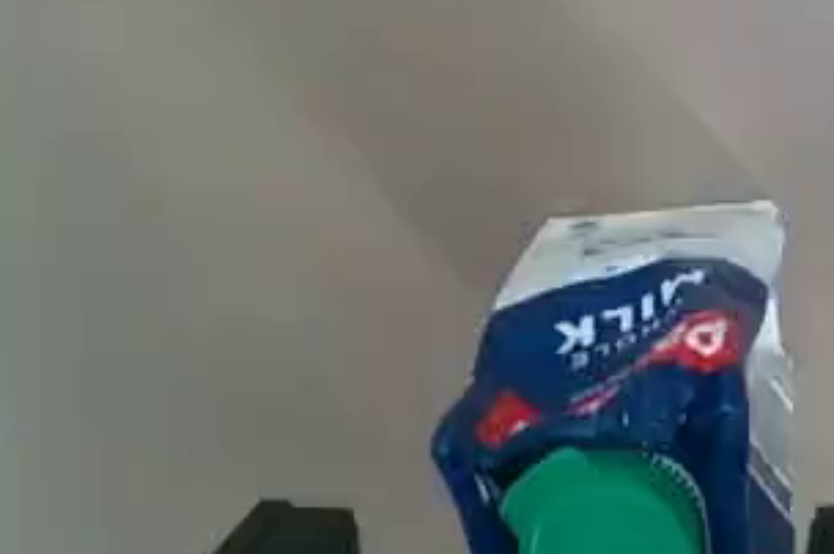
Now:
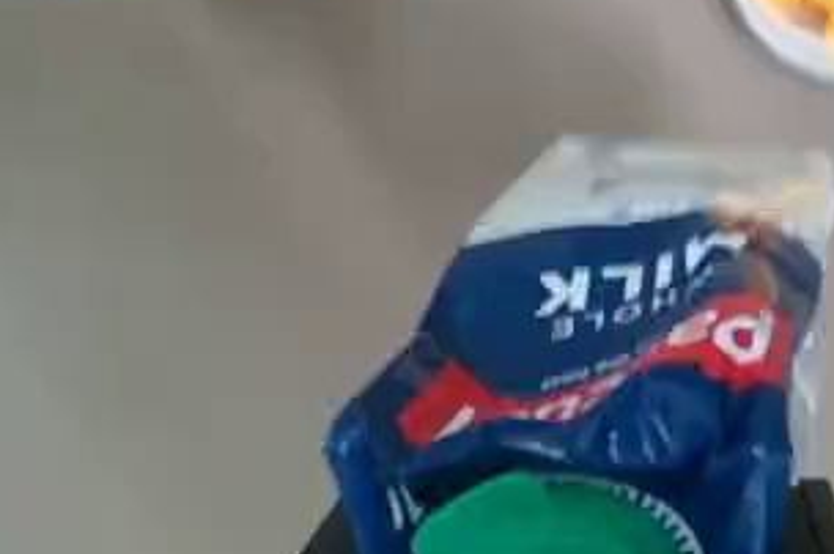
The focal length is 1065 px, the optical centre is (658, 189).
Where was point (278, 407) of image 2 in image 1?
[510, 237]
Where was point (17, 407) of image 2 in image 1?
[133, 227]
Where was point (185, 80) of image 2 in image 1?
out of view
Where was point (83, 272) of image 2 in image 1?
[244, 13]
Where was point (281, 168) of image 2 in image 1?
out of view
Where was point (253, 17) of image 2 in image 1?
out of view
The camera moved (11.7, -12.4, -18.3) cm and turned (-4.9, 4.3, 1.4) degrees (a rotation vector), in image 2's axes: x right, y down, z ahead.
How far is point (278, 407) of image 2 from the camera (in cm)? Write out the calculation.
Match in image 1: (510, 237)
Lens distortion: small
Without the rotation = (510, 237) rotated by (4.9, -4.3, -1.4) degrees = (428, 150)
Shift in y = 150 - 407 = -257 px
Pixels from centre = 150 - 189 = -39 px
Depth = (focal length * move down - pixels from centre * move ahead) / shift = (1065 * (-12.4) - (-39) * (-18.3)) / (-257) = (-13206 - 713.7) / (-257) = -13919.7 / (-257) = 54.2 cm
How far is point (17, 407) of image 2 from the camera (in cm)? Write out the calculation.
Match in image 1: (133, 227)
Lens distortion: small
Without the rotation = (133, 227) rotated by (4.9, -4.3, -1.4) degrees = (30, 150)
Shift in y = 150 - 407 = -257 px
Pixels from centre = 150 - 189 = -39 px
Depth = (focal length * move down - pixels from centre * move ahead) / shift = (1065 * (-12.4) - (-39) * (-18.3)) / (-257) = (-13206 - 713.7) / (-257) = -13919.7 / (-257) = 54.2 cm
